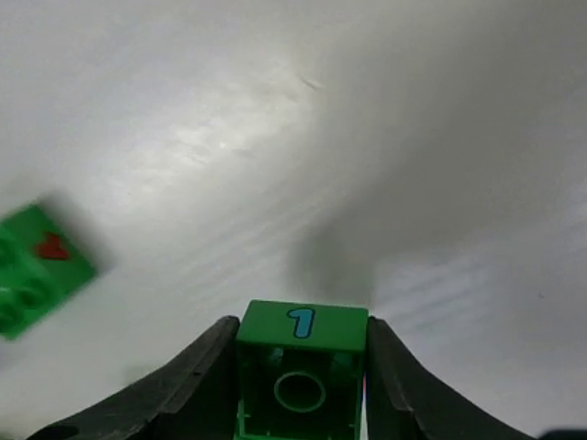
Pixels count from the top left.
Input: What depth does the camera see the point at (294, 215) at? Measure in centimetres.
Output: 17.2 centimetres
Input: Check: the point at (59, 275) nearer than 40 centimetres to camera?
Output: yes
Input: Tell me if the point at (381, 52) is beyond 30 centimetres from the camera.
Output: no
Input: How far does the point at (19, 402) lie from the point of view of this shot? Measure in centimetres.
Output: 22.2 centimetres
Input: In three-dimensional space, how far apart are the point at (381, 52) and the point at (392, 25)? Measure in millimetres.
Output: 7 millimetres
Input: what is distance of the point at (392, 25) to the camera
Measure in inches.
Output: 5.9 inches
